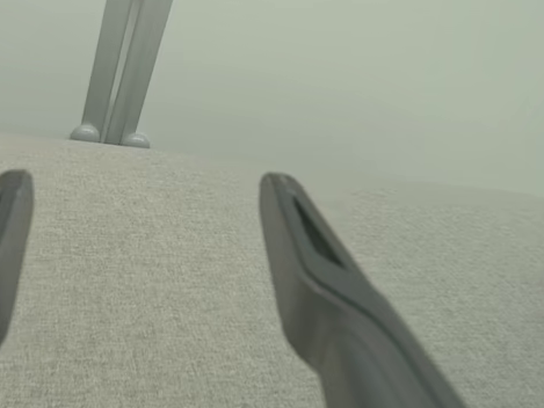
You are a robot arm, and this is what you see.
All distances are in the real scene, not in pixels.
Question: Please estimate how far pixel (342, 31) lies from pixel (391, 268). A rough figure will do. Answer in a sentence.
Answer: Between pixel (342, 31) and pixel (391, 268), the distance is 48 cm.

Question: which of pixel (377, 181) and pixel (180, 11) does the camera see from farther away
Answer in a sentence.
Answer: Ranking pixel (377, 181) and pixel (180, 11) by depth, the farther comes out as pixel (180, 11).

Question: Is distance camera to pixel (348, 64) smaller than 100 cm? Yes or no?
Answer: Yes.

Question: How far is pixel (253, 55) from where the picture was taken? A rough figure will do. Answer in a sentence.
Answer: The depth of pixel (253, 55) is 77 cm.

